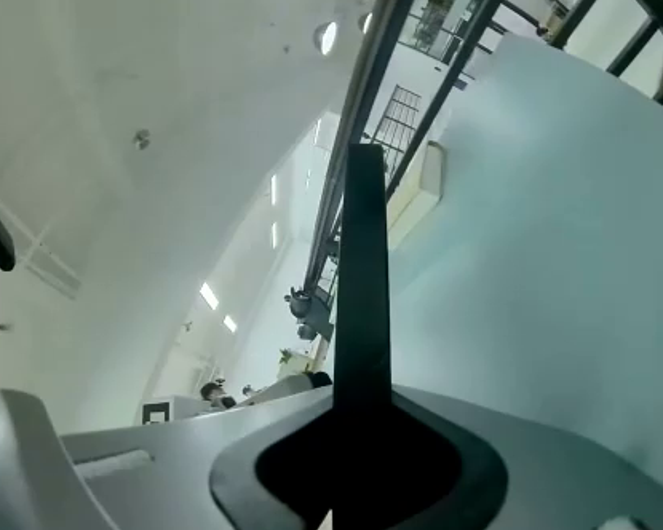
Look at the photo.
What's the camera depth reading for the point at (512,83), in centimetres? 23 centimeters
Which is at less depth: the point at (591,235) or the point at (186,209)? the point at (591,235)
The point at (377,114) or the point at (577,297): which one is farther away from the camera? the point at (377,114)
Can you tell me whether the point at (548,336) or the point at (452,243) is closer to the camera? the point at (548,336)
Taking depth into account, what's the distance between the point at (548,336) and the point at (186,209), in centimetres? 295 centimeters
